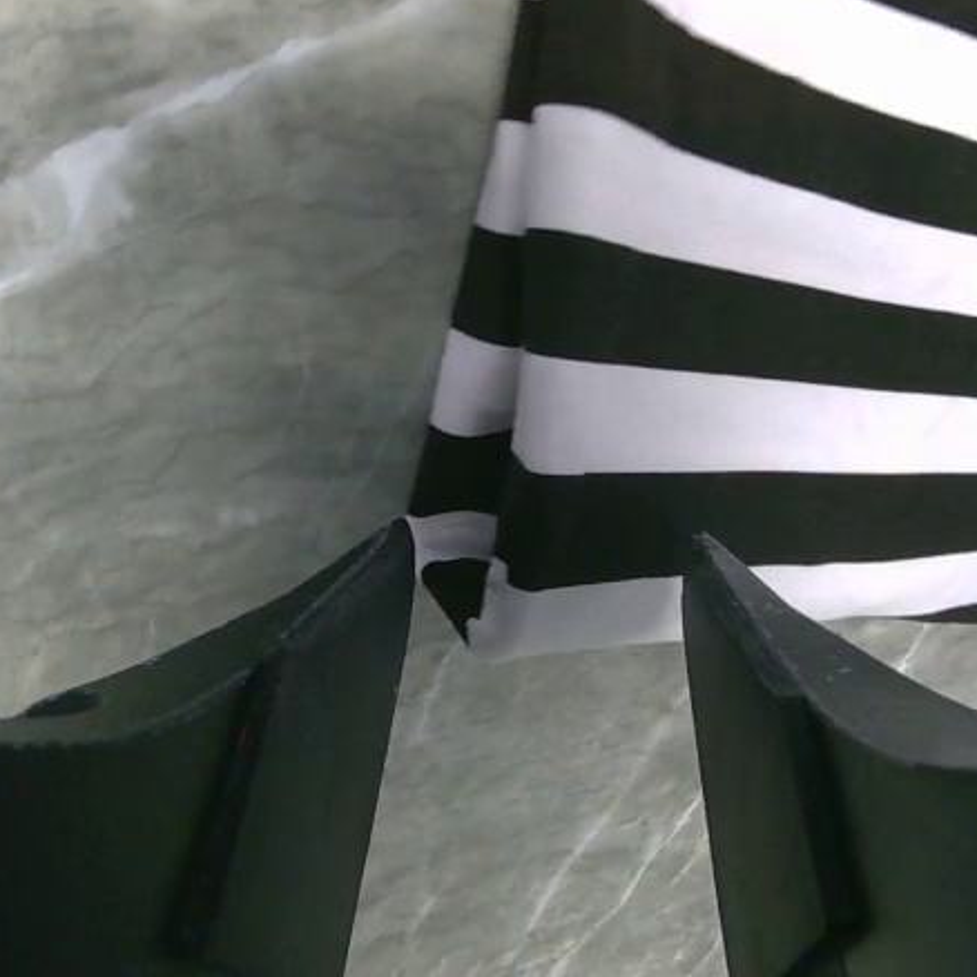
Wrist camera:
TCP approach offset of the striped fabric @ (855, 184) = 8 cm
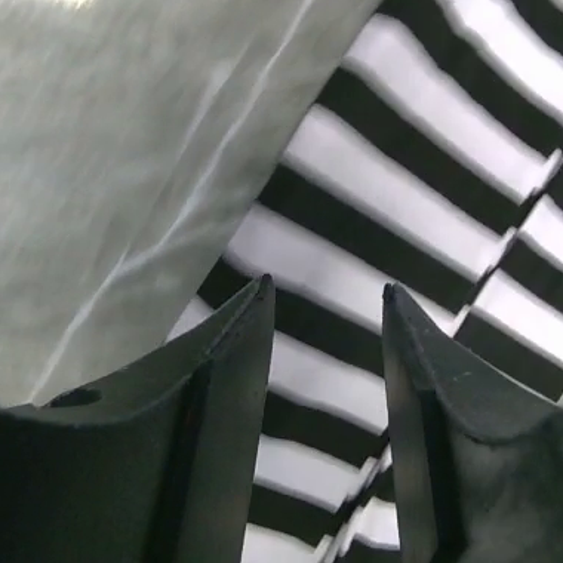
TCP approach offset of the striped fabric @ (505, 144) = 10 cm
